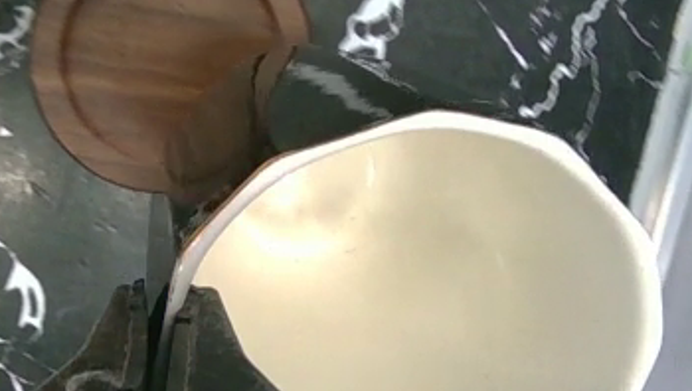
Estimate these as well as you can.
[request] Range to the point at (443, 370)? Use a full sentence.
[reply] Measured from the camera, the point at (443, 370) is 17.5 cm away.
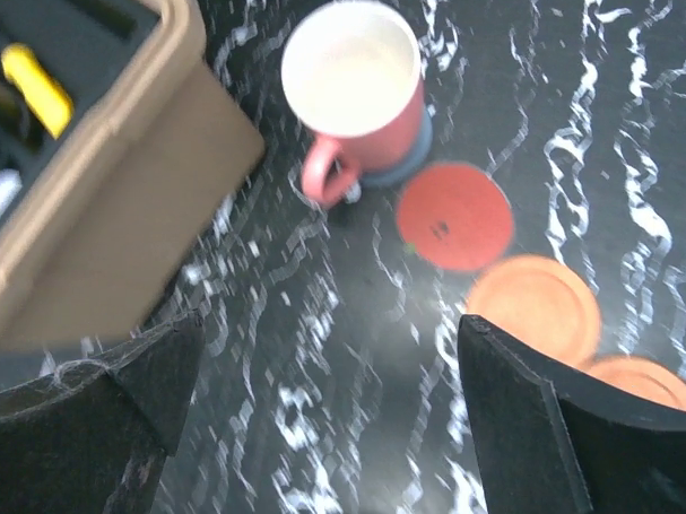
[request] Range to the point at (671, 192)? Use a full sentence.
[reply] Measured from the camera, the point at (671, 192) is 33.4 cm away.
